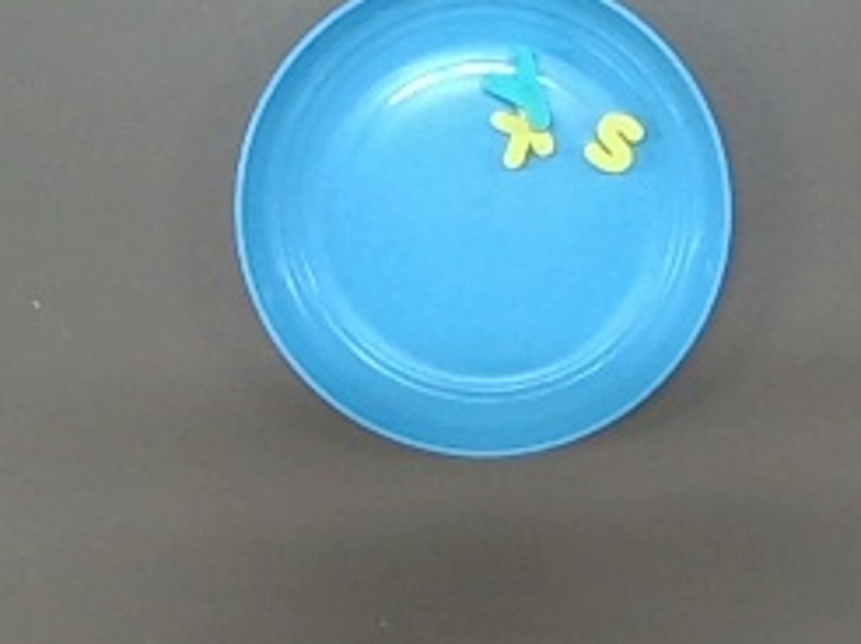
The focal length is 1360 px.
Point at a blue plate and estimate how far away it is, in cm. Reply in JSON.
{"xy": [477, 306], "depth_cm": 56.1}
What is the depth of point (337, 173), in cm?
55.5
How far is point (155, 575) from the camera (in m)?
0.589
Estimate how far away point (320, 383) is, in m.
0.551
